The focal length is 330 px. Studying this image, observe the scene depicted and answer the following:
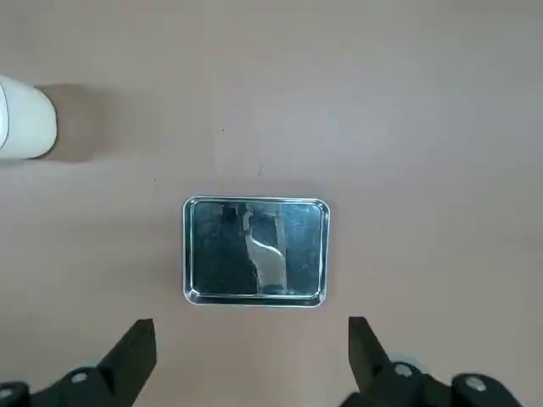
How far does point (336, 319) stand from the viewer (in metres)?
0.635

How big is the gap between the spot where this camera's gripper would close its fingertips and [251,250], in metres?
0.461

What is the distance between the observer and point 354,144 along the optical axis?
597 millimetres

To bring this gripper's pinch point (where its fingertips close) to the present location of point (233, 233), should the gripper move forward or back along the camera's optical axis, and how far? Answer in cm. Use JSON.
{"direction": "forward", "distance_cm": 45.4}

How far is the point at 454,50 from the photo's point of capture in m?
0.579

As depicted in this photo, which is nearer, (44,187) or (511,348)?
(44,187)

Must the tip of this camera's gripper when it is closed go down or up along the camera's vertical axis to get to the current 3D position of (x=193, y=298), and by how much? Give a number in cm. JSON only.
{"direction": "down", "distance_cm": 12.1}

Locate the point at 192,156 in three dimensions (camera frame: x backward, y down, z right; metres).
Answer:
(-0.599, -0.088, -0.147)

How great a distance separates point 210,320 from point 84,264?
0.863ft

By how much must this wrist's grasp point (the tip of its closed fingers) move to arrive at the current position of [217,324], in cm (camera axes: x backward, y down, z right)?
(-48.0, 17.7, -9.8)

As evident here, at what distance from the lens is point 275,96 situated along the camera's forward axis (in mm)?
587

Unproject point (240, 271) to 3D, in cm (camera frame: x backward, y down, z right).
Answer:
(-61.9, 12.6, -6.0)

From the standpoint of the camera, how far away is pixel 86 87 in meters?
0.584

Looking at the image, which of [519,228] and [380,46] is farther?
[519,228]

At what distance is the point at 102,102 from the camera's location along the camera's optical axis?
587 mm

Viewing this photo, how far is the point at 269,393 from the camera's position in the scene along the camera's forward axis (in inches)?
25.69

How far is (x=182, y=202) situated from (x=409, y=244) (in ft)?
1.417

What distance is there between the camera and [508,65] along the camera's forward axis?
0.582m

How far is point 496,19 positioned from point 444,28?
9.2cm

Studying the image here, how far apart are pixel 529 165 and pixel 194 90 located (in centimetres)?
62.7

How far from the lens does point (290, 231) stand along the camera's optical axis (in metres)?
0.610

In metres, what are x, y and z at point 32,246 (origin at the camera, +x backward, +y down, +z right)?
(-0.616, 0.078, -0.454)

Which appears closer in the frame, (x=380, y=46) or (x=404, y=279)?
(x=380, y=46)

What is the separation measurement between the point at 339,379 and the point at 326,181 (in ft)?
1.298

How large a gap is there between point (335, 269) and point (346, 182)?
165 millimetres
